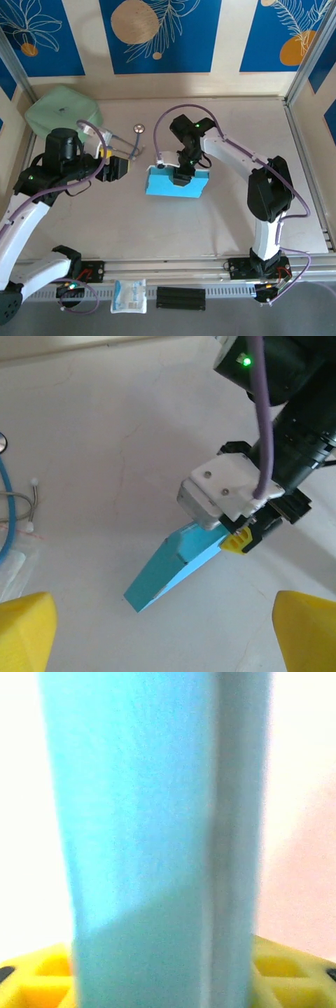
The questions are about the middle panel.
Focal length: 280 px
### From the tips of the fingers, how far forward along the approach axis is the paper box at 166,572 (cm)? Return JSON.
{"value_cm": 13.0}

